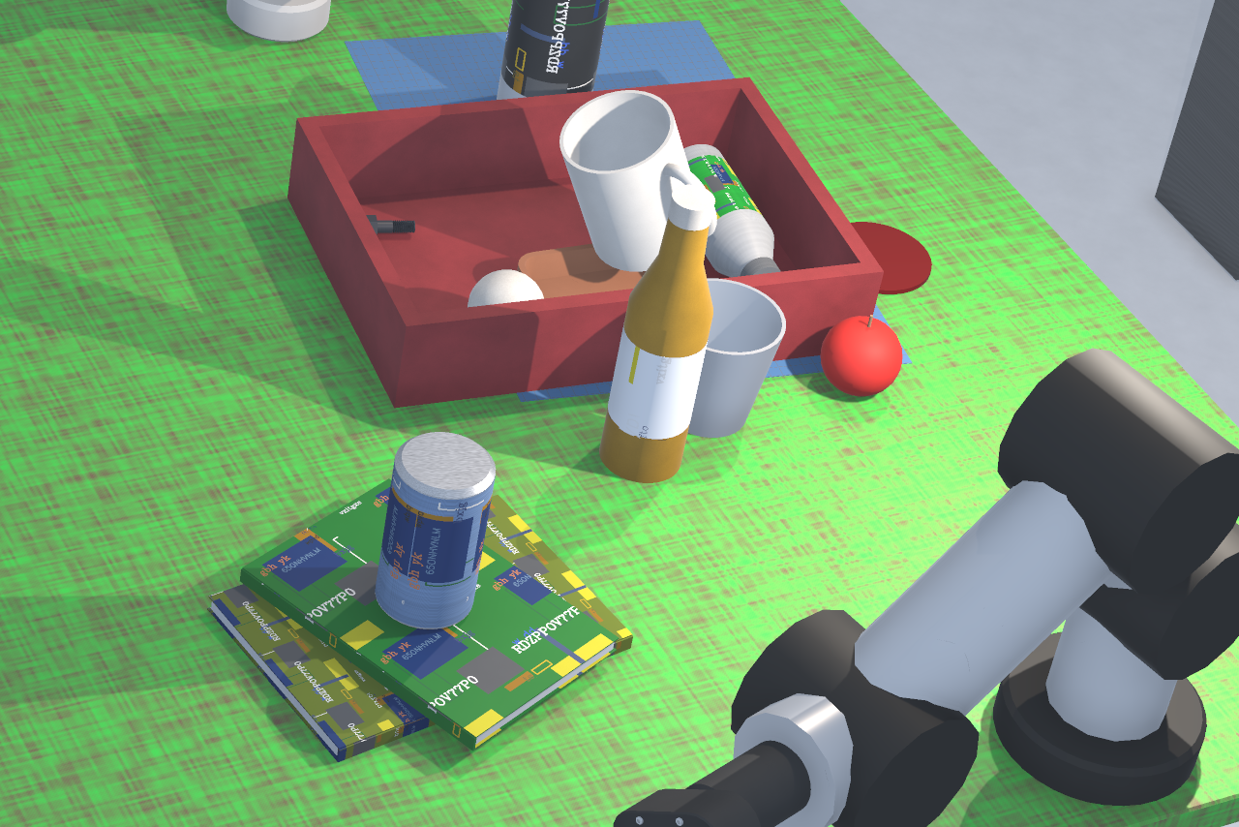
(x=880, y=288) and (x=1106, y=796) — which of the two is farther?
(x=880, y=288)

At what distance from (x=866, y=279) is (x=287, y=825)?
0.685m

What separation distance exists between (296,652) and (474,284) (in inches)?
17.73

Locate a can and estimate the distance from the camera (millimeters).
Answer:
(435, 530), 2275 millimeters

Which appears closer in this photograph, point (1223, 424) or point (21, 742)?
point (21, 742)

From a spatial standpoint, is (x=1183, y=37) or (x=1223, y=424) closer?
(x=1223, y=424)

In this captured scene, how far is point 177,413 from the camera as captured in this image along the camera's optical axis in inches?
98.63

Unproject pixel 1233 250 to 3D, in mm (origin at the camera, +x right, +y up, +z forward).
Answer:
(752, 200, 4322)

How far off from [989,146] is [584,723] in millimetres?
2280

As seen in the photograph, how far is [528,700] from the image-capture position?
7.536ft

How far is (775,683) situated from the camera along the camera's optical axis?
7.230 feet

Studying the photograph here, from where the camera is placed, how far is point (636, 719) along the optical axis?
233.4 centimetres

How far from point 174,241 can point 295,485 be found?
11.36 inches

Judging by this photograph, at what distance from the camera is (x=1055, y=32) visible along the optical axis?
472.4cm

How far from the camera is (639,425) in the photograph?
2494mm

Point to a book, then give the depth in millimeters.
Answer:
(437, 666), 2309 millimeters

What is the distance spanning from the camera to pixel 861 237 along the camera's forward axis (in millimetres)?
2798

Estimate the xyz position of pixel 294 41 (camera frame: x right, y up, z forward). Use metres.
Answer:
(-0.267, 0.306, 2.897)

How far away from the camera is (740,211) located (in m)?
2.708
